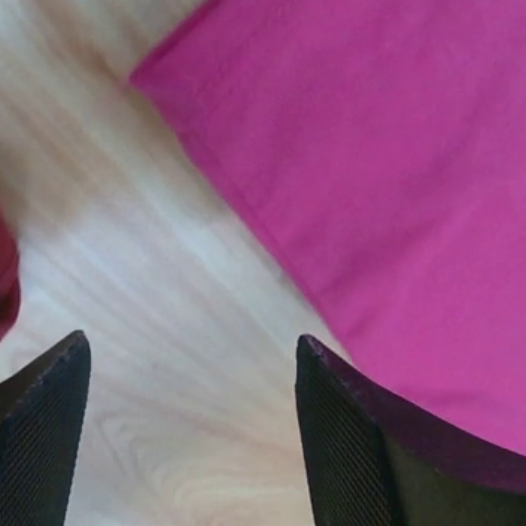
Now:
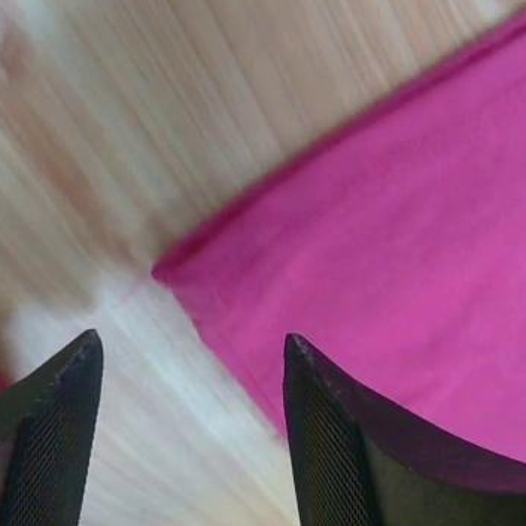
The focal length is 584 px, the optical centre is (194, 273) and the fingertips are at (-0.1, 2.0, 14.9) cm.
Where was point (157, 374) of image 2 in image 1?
[149, 205]
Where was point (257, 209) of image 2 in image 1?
[231, 6]
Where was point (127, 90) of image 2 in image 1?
out of view
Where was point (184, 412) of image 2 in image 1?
[183, 249]
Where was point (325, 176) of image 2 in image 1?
out of view
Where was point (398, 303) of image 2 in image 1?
[395, 118]
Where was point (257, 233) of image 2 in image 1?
[233, 30]
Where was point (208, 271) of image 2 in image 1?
[185, 69]
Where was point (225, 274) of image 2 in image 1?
[204, 74]
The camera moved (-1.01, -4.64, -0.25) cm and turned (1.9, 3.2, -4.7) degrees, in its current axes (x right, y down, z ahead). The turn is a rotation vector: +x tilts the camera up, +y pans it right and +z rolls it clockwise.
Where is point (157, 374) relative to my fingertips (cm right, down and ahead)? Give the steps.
Same point in image 1: (149, 205)
Lens distortion: small
With the camera's turn undone = (149, 205) rotated by (-1.9, -3.2, 4.7) degrees = (121, 219)
Shift in y = 219 - 374 = -155 px
Pixels from centre = 219 - 273 = -54 px
Depth = (focal length × move down - pixels from centre × move ahead) / shift = (584 × (-4.64) - (-54) × (-0.25)) / (-155) = (-2709.76 - 13.5) / (-155) = -2723.26 / (-155) = 17.6 cm
Right of the camera = (x - centre x) × depth / focal length = (157 - 194) × 17.6 / 584 = -1.1 cm
Down from the camera = (y - centre y) × depth / focal length = (374 - 273) × 17.6 / 584 = 3.0 cm
From the fingertips = (right, down, depth) - fingertips = (-1.1, 3.0, 17.6) - (-0.1, 2.0, 14.9) = (-1.0, 1.0, 2.7) cm
Would the fingertips close on that exact spot? no
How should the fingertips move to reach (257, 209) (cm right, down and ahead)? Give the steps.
Same point in image 1: (231, 6)
Lens distortion: small
With the camera's turn undone = (231, 6) rotated by (-1.9, -3.2, 4.7) degrees = (219, 32)
Shift in y = 32 - 209 = -177 px
Pixels from centre = 32 - 273 = -241 px
Depth = (focal length × move down - pixels from centre × move ahead) / shift = (584 × (-4.64) - (-241) × (-0.25)) / (-177) = (-2709.76 - 60.25) / (-177) = -2770.01 / (-177) = 15.6 cm
Right of the camera = (x - centre x) × depth / focal length = (257 - 194) × 15.6 / 584 = 1.7 cm
Down from the camera = (y - centre y) × depth / focal length = (209 - 273) × 15.6 / 584 = -1.7 cm
From the fingertips = (right, down, depth) - fingertips = (1.7, -1.7, 15.6) - (-0.1, 2.0, 14.9) = (1.8, -3.7, 0.7) cm
Would the fingertips close on that exact spot? no
